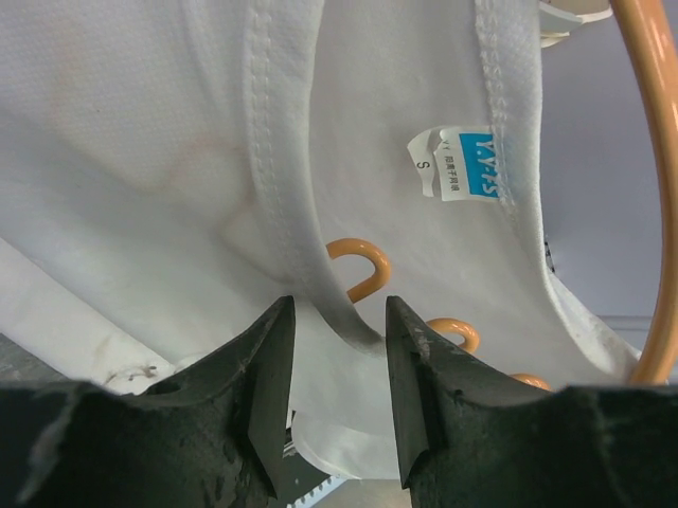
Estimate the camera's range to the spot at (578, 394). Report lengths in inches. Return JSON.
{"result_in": 1.3}

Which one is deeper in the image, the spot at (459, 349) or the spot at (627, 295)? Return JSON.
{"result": "spot at (627, 295)"}

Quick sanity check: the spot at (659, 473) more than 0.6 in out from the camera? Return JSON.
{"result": true}

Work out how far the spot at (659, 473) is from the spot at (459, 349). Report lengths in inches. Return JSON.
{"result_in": 2.6}

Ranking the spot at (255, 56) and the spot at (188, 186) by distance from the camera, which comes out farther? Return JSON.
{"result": "spot at (188, 186)"}

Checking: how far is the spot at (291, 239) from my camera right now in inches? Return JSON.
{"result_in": 4.5}

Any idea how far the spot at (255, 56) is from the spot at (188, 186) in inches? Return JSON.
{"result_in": 2.2}

